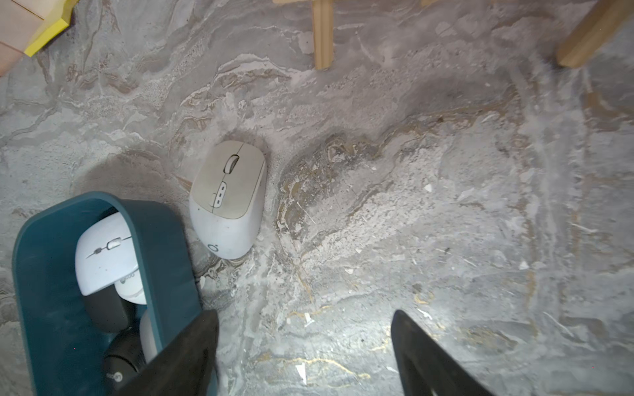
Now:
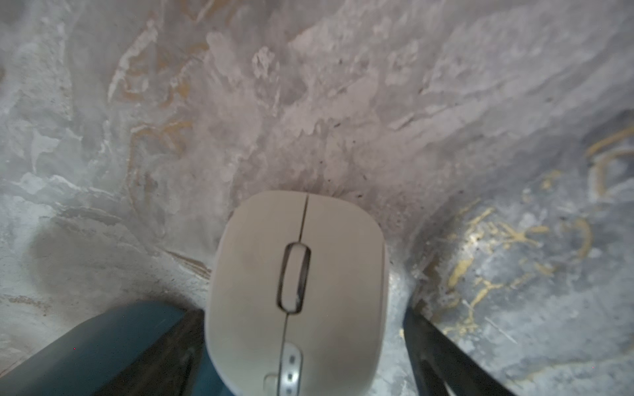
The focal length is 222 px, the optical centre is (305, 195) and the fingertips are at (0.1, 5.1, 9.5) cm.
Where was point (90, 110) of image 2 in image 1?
[169, 107]
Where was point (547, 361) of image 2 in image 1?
[325, 232]
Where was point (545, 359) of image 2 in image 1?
[325, 231]
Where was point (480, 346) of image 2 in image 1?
[303, 226]
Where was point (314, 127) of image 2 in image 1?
[253, 127]
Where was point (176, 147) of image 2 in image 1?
[201, 127]
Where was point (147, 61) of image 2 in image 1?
[202, 95]
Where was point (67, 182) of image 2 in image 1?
[139, 136]
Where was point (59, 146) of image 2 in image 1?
[145, 119]
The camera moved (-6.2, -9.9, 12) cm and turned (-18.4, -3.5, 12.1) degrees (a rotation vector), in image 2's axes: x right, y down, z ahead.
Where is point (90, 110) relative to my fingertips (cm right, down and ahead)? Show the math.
Match in image 1: (169, 107)
Lens distortion: small, but non-square pixels can throw off triangulation
Depth by eye ≈ 10.5 cm
Right of the camera ≈ -10.2 cm
Down from the camera ≈ -3.7 cm
From the fingertips = (right, down, depth) - fingertips = (-10.2, -3.7, 10.5) - (0.1, 5.1, 9.5) = (-10.3, -8.8, 1.0) cm
Would the fingertips close on that exact spot? no
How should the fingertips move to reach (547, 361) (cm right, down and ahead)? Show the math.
Match in image 1: (325, 232)
Lens distortion: small
Without the rotation = (325, 232) rotated by (18.4, 3.5, -12.1) degrees = (339, 154)
Parallax in x = 339 - 547 = -208 px
Pixels from centre = 339 - 305 = 34 px
Depth = (focal length × move right - pixels from centre × move ahead) / parallax = (222 × (-6.2) - 34 × 12) / (-208) = (-1376.4 - 408) / (-208) = -1784.4 / (-208) = 8.6 cm
Right of the camera ≈ 9.4 cm
Down from the camera ≈ 6.0 cm
From the fingertips = (right, down, depth) - fingertips = (9.4, 6.0, 8.6) - (0.1, 5.1, 9.5) = (9.3, 0.9, -0.9) cm
Would the fingertips close on that exact spot? no
